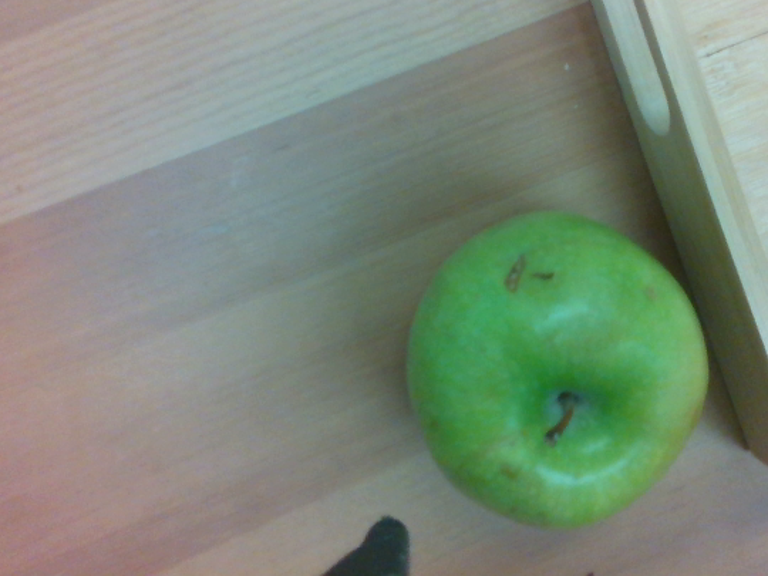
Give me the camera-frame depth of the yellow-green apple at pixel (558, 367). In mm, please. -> Approximately 179 millimetres
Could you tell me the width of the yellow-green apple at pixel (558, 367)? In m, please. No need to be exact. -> Approximately 0.06 metres
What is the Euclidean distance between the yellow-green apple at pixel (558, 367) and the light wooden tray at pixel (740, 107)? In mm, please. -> Approximately 110 millimetres
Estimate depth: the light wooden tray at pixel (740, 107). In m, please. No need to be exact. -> Approximately 0.25 metres
